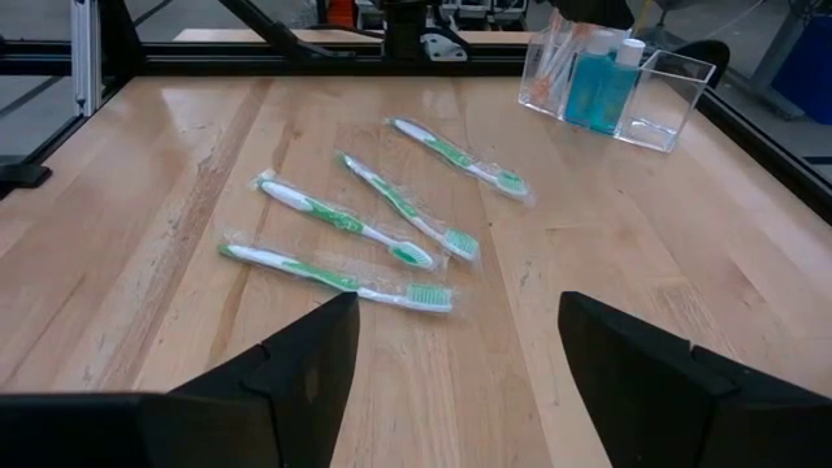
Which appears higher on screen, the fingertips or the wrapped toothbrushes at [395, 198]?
the wrapped toothbrushes at [395, 198]
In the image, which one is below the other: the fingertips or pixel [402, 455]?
pixel [402, 455]
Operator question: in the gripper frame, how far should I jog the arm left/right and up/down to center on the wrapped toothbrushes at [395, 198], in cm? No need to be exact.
3cm to the left, 4cm down
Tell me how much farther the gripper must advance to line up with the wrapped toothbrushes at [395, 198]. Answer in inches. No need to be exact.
10in
